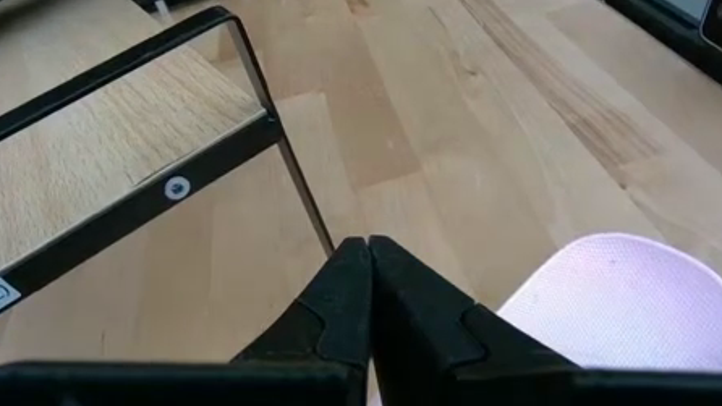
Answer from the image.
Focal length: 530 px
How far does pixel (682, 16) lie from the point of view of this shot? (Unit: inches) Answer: It's 15.5 inches away.
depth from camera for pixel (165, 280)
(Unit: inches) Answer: I'd say 12.9 inches.
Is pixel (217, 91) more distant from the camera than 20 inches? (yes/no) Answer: no
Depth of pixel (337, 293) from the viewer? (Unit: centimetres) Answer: Somewhere near 7.9 centimetres.
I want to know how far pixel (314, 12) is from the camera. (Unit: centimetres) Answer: Its depth is about 57.2 centimetres.
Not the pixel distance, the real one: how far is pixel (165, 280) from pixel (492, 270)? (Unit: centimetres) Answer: Looks like 19.8 centimetres.
